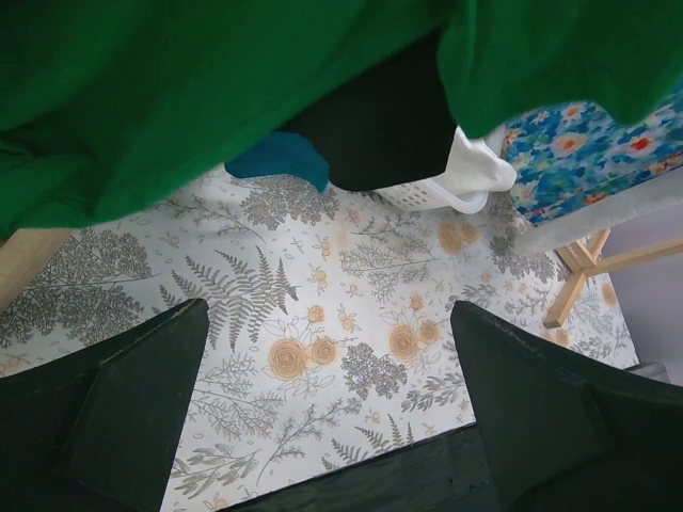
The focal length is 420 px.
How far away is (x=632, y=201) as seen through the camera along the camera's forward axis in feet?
1.37

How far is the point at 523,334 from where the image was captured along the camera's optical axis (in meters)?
0.11

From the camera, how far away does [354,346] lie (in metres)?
0.46

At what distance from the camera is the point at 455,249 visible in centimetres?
57.9

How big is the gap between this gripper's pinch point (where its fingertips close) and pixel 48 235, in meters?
0.27

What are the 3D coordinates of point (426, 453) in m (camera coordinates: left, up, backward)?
(-0.104, -0.216, -0.463)

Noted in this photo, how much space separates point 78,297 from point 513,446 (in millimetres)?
359

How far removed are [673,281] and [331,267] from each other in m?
0.63

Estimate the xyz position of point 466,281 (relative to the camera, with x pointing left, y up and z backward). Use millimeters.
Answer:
(-183, -29, -571)

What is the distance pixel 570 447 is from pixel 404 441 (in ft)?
1.36

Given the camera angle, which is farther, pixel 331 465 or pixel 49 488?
pixel 331 465

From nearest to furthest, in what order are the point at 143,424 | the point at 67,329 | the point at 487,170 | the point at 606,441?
the point at 606,441, the point at 143,424, the point at 67,329, the point at 487,170

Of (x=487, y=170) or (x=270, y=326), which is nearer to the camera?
(x=270, y=326)

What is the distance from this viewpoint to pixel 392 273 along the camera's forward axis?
51.4 centimetres

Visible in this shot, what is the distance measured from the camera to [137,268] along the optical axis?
1.241ft

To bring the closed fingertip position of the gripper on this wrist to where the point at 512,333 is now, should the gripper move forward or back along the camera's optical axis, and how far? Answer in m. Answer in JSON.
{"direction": "back", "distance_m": 0.042}

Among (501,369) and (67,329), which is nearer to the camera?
(501,369)

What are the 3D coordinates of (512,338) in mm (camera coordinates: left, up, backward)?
(-45, -20, -104)

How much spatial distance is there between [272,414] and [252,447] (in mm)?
34

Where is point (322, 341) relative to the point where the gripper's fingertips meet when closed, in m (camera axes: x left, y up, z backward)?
(0.010, -0.069, -0.294)

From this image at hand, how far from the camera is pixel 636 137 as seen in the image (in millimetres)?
383

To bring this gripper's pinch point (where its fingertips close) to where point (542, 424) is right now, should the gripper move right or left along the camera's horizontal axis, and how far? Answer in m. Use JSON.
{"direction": "right", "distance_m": 0.045}

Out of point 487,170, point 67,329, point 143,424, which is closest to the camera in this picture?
point 143,424

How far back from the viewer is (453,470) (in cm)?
47.3

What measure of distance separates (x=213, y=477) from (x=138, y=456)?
11.80 inches

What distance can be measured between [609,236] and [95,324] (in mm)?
855

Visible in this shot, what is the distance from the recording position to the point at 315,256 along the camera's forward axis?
0.47 metres
